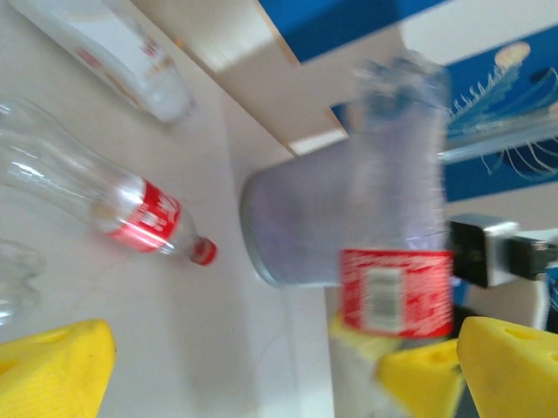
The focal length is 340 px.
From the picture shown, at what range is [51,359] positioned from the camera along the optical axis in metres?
0.071

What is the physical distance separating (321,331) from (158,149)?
0.502 m

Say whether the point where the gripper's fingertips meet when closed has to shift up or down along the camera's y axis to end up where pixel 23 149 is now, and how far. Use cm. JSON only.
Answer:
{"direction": "up", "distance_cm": 7.6}

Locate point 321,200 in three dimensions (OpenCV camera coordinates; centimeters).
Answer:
(5.6, -1.1, 46.5)

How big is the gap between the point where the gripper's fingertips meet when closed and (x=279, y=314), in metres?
0.504

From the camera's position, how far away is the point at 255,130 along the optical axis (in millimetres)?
647

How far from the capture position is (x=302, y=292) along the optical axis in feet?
2.219

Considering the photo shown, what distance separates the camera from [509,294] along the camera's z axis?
20.9 centimetres

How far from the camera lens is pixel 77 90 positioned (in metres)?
0.331

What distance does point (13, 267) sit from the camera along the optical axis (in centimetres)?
25.3

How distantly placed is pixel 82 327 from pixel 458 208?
817 mm

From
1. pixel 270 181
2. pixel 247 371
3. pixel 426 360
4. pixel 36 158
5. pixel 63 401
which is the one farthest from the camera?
pixel 270 181

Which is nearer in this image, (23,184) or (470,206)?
(23,184)

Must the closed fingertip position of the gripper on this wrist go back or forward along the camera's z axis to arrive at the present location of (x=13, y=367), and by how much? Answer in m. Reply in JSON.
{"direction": "back", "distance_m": 0.024}

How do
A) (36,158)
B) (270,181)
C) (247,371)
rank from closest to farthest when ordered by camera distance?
(36,158) → (247,371) → (270,181)

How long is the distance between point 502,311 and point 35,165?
33.0 cm

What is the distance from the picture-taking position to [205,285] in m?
0.433

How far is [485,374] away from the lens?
82mm

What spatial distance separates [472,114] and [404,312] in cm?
66.0

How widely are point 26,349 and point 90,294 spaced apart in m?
0.255

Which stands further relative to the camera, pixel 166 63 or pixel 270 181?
pixel 270 181

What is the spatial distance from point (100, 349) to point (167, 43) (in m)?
0.474

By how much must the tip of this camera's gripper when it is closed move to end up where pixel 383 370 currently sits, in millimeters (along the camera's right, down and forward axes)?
(50, 46, 77)

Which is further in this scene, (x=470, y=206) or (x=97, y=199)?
(x=470, y=206)

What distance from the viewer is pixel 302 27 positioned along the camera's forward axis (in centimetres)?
49.5

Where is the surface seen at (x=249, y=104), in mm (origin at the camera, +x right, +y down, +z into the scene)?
(-55, -193, 639)

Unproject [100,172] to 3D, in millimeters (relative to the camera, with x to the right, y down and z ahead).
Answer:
(-144, -29, 275)
